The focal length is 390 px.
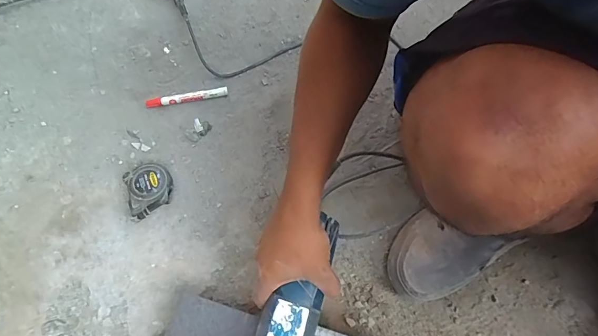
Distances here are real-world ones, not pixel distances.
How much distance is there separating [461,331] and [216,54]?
60.7cm

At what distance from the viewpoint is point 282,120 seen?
2.258 ft

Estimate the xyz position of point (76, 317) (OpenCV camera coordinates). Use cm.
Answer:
(-32.2, 21.5, 53.8)

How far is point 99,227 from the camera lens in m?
0.582

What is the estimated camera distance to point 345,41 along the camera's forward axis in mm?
379

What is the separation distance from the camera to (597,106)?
0.207 meters

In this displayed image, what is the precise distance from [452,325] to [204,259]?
367 millimetres

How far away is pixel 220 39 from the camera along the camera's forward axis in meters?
0.732

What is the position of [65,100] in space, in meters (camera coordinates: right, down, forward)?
(-0.430, -0.124, 0.660)

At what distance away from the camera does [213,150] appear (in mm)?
659

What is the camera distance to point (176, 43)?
72.2 centimetres

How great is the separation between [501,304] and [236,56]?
0.589 meters

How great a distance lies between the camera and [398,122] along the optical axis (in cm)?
70.3

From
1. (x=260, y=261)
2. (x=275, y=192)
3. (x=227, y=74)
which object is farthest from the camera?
(x=227, y=74)

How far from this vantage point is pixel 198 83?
70.2 centimetres

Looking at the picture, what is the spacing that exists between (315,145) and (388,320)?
321 mm

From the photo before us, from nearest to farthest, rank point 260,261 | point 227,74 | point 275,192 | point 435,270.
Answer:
point 260,261 → point 435,270 → point 275,192 → point 227,74

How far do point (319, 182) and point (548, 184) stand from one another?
22.4cm

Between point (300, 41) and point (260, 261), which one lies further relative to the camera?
point (300, 41)

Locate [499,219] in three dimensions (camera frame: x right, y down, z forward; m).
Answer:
(0.116, 0.030, 0.245)

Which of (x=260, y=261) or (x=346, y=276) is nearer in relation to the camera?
(x=260, y=261)

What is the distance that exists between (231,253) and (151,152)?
8.78 inches

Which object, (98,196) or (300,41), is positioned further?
(300,41)
